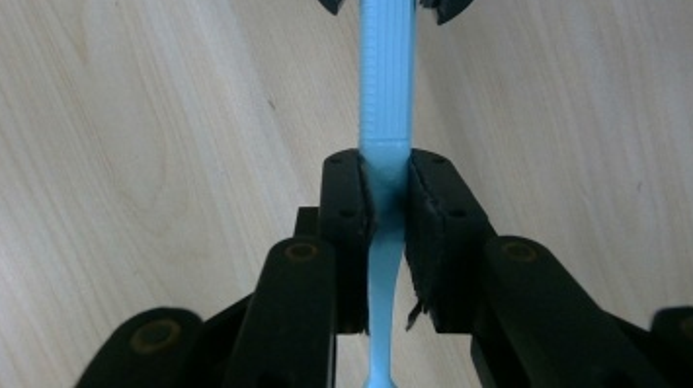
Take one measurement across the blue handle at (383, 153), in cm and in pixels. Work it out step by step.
Physical span: about 1.0 cm
Opposite edges: (359, 153), (408, 154)
Span in the image = sqrt((408 - 359)^2 + (154 - 153)^2) = 49 px
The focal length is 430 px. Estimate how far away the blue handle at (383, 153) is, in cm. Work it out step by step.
Depth = focal length * physical span / span in the image = 430 * 1.0 / 49 = 8.8 cm
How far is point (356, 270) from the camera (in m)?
0.07
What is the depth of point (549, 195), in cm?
18.0
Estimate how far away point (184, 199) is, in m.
0.19
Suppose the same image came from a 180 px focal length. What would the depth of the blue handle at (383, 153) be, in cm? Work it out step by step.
Depth = focal length * physical span / span in the image = 180 * 1.0 / 49 = 3.7 cm
